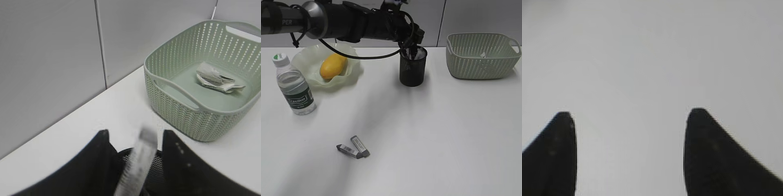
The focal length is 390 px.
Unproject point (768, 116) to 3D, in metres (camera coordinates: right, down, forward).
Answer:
(0.104, 0.016, 0.364)

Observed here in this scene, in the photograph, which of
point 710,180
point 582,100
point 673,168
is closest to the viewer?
point 710,180

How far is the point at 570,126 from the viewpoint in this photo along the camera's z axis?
0.11 meters

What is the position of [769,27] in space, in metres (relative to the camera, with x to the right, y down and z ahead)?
(0.124, -0.075, 0.417)

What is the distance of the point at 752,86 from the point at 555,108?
7.58 inches

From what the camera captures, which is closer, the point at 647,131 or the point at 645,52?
the point at 647,131

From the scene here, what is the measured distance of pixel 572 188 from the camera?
116 mm

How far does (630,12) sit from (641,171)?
0.622ft

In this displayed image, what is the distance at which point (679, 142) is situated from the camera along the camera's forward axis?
0.36m

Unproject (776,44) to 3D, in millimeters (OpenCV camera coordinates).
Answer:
(126, -55, 405)

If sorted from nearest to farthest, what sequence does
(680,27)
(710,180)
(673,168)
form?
(710,180)
(673,168)
(680,27)

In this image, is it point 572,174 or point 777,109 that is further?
point 777,109

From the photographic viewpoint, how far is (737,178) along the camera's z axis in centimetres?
8.4

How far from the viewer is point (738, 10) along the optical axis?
0.43m

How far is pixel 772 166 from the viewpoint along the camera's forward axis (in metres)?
0.34

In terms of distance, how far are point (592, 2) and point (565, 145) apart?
0.38m

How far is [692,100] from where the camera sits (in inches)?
14.92

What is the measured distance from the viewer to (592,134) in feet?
1.21

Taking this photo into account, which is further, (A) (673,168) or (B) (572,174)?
(A) (673,168)

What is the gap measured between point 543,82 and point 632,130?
112 mm

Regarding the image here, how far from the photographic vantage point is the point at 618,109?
0.38 m

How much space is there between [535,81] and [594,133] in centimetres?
9.2
